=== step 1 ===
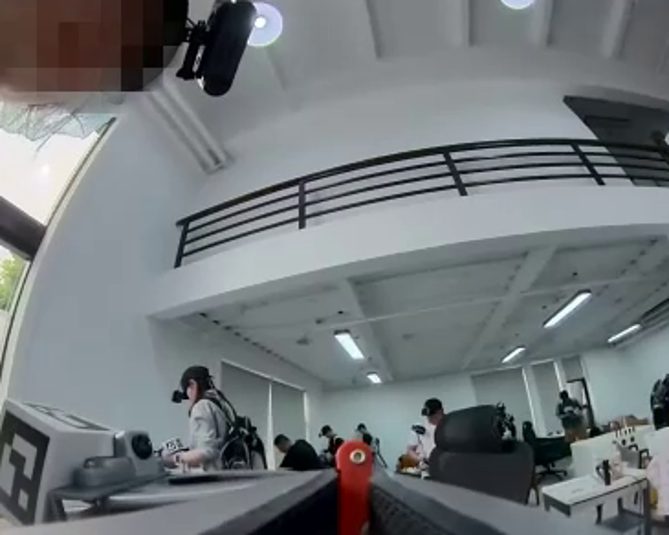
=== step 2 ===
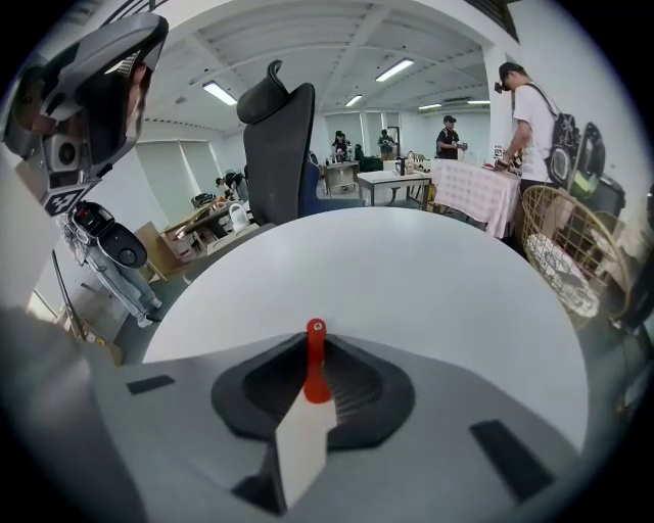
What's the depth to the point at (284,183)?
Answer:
48 cm
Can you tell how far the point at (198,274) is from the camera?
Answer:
24 cm
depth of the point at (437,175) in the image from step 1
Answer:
257 cm
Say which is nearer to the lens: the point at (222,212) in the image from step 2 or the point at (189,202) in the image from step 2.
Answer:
the point at (222,212) in the image from step 2
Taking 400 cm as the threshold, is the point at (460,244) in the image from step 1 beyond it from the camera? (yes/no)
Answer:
no
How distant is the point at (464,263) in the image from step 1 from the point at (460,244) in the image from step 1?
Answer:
74 cm
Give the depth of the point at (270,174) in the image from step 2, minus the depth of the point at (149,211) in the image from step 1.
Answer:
-225 cm
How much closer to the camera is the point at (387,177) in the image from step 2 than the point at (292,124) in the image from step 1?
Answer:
236 cm
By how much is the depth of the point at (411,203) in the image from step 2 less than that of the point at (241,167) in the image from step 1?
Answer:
198 cm
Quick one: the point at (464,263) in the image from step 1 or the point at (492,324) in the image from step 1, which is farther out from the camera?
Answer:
the point at (492,324) in the image from step 1
